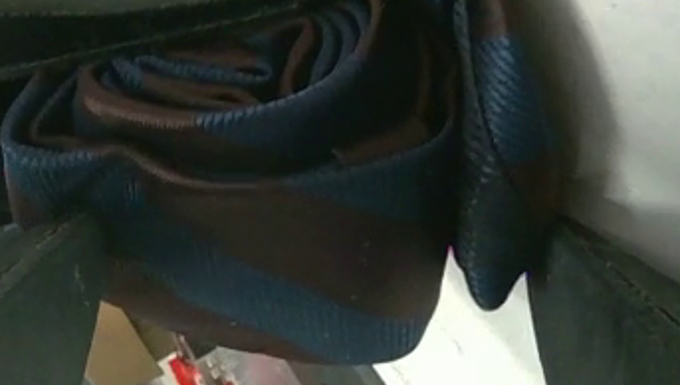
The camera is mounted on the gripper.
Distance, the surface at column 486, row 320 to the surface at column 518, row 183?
8.2 centimetres
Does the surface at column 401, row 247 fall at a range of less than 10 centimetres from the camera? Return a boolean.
false
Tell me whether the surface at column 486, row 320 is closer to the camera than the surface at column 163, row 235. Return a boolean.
false
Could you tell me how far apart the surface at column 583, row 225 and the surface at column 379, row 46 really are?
4.5 centimetres
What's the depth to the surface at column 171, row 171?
13.0 centimetres
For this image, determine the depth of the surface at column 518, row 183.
12.8 centimetres
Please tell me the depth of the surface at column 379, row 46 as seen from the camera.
13.0 centimetres
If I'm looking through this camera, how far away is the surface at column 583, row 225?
14.1 centimetres
